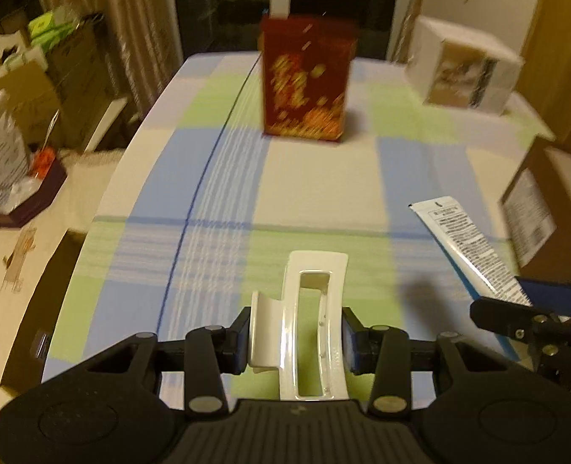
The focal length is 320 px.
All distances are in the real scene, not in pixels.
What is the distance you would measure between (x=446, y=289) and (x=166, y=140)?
1.356ft

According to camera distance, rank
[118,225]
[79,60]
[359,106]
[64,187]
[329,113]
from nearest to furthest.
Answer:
[118,225], [329,113], [359,106], [64,187], [79,60]

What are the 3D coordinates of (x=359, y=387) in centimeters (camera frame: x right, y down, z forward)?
(6.0, 12.8, 23.1)

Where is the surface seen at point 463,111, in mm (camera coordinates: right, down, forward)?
(336, -231, 498)

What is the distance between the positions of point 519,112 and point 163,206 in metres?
0.73

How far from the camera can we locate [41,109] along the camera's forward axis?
2.517 ft

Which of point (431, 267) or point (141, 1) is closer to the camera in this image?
point (431, 267)

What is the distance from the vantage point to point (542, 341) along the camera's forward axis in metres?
0.10

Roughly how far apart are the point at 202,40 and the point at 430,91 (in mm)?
1662

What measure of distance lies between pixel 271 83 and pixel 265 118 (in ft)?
0.18

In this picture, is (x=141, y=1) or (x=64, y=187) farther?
(x=141, y=1)

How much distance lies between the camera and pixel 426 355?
0.304ft

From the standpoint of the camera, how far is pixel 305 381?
23.2 cm

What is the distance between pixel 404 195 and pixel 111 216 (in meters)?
0.36

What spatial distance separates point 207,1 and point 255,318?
1.92 meters

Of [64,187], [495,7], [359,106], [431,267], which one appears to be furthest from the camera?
[64,187]

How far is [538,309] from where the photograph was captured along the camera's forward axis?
112mm

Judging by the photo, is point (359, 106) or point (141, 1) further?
point (141, 1)

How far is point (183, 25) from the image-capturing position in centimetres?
151.7

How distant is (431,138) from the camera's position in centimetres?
43.9

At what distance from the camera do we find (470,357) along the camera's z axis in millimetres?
80

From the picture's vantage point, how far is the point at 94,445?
42mm

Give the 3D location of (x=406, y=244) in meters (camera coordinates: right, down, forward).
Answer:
(0.130, 0.013, 0.323)
